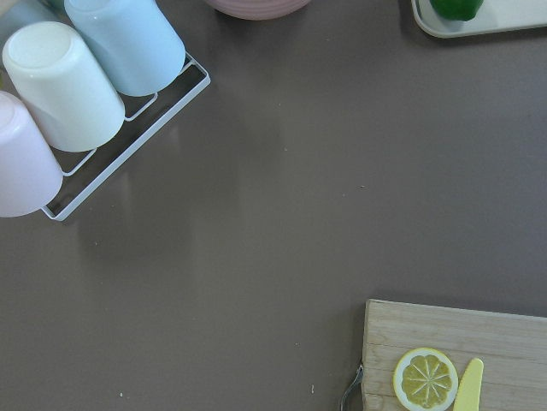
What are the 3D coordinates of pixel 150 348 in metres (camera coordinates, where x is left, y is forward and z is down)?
(0.123, 0.397, 0.140)

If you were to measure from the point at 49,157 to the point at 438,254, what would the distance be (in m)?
0.36

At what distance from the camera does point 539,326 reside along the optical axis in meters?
0.36

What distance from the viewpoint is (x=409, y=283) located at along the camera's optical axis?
398 millimetres

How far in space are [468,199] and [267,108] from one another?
23.3 centimetres

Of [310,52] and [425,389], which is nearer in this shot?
[425,389]

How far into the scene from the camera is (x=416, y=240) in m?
0.41

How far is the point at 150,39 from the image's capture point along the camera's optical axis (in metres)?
0.31

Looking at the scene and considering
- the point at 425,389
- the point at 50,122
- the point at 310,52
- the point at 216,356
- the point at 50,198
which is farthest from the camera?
the point at 310,52

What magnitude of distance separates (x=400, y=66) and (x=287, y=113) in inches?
5.36

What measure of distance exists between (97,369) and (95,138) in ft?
0.76

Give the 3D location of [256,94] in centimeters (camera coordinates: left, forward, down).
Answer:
(1.9, 44.1, -12.5)

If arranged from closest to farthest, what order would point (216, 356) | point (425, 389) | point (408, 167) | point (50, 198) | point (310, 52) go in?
point (50, 198) < point (425, 389) < point (216, 356) < point (408, 167) < point (310, 52)

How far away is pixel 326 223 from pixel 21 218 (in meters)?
0.33

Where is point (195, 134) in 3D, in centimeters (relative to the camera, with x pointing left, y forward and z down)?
(8.6, 43.5, -8.1)

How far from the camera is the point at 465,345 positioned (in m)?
0.36

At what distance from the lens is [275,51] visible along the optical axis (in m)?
0.45

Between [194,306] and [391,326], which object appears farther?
[194,306]

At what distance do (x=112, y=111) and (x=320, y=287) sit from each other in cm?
25.0

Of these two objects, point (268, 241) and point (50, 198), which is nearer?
point (50, 198)

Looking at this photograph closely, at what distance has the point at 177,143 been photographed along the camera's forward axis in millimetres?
434

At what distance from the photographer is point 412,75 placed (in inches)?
17.24

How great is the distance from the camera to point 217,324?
0.40 metres
